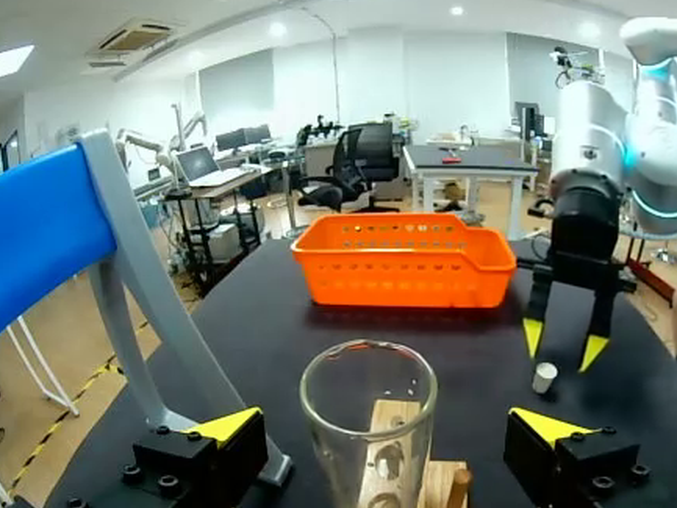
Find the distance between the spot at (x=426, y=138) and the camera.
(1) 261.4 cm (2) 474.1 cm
(2)

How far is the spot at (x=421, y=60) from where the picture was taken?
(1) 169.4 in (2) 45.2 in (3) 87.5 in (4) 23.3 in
(1)

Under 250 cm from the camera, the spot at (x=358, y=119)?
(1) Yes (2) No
(2)

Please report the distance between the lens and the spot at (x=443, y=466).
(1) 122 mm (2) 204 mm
(2)

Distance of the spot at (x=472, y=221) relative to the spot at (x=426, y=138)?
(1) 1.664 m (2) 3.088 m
(2)

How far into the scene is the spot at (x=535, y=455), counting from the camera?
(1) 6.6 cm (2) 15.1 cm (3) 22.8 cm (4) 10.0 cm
(1)

